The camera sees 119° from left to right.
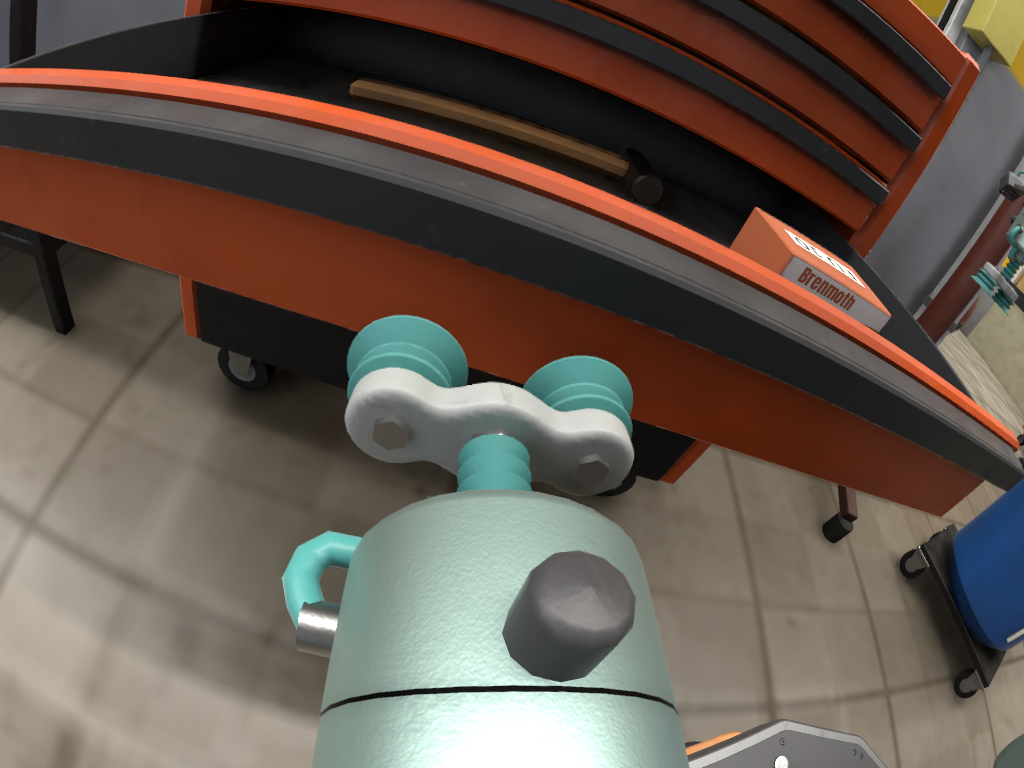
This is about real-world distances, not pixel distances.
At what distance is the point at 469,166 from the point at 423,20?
0.316 m

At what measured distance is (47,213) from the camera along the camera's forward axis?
0.152 m

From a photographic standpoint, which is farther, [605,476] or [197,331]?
[197,331]

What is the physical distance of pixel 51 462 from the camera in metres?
0.511

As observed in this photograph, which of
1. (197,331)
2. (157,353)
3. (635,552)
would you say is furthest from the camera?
(157,353)

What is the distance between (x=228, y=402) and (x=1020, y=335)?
8097mm

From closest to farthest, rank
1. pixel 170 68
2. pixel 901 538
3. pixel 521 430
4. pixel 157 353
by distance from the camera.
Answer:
1. pixel 521 430
2. pixel 170 68
3. pixel 157 353
4. pixel 901 538

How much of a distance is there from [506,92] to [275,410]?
0.594 m

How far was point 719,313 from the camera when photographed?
5.58 inches

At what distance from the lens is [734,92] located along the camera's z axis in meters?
0.333

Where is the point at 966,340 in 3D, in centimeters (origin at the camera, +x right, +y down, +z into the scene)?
(645.9, -61.8, 485.9)

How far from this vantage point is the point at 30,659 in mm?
330

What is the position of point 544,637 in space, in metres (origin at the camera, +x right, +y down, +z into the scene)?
(0.003, 0.024, 0.042)

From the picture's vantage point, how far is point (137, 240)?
0.163 meters

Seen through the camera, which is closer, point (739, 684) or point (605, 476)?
point (605, 476)

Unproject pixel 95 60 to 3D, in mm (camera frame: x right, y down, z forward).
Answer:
(-299, -232, 206)

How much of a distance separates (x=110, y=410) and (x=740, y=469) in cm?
127.2

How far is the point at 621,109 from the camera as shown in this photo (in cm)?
49.6

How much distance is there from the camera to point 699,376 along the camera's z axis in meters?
0.190

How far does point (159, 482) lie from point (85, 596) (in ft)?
0.681

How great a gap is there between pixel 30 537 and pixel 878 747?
1.517 metres

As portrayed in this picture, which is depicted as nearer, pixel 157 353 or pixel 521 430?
pixel 521 430

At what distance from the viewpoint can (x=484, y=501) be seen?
2.59 inches
